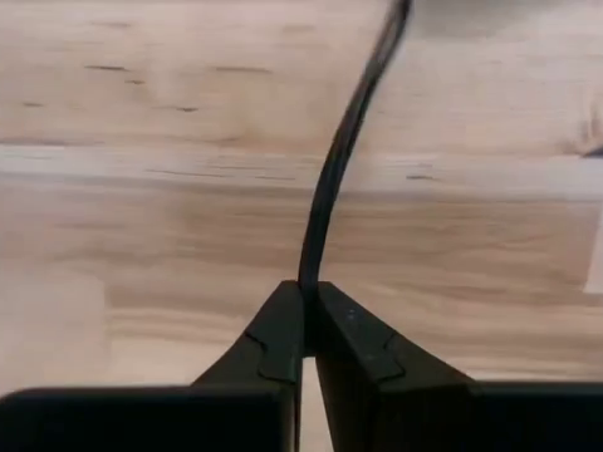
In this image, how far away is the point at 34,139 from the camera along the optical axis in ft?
0.456

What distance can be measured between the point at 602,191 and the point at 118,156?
0.164 meters

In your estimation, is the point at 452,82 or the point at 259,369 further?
the point at 452,82

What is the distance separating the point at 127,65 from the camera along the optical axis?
0.437 feet

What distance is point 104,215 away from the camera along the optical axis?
0.144 metres

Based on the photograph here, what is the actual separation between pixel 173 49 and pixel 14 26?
0.057 meters

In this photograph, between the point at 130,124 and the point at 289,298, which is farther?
the point at 130,124

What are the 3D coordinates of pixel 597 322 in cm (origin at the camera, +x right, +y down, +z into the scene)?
(10.3, 3.4, 14.8)

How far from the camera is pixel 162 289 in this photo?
149 mm

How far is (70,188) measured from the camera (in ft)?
0.467

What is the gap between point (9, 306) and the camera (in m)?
0.152

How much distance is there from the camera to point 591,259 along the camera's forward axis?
0.472ft

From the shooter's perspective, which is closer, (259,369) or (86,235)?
(259,369)

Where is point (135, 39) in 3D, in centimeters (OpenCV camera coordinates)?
(-5.6, -6.3, 13.2)

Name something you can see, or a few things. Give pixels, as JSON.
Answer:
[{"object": "thin dark strip", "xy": [312, 256]}]

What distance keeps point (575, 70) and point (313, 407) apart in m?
0.145

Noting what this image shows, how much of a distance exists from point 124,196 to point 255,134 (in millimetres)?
53

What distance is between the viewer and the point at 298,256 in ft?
0.478
